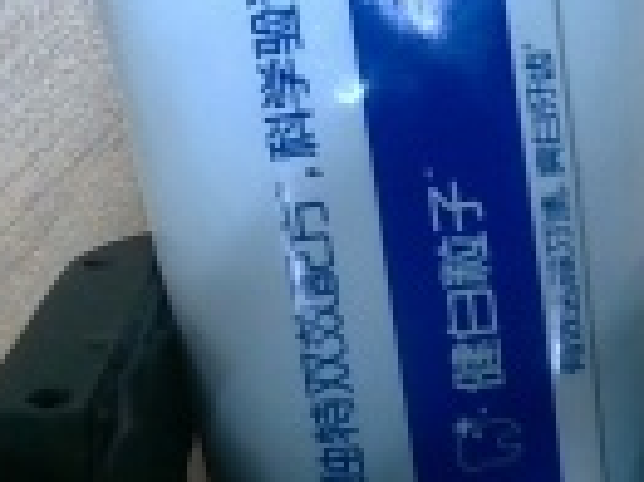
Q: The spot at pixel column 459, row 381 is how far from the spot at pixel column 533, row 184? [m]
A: ~0.014 m
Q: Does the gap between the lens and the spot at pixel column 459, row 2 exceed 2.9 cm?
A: Yep
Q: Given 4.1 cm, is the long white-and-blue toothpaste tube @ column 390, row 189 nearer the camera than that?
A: Nope
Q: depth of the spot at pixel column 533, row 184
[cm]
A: ~6.9 cm
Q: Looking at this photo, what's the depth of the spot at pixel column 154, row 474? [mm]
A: ~79 mm
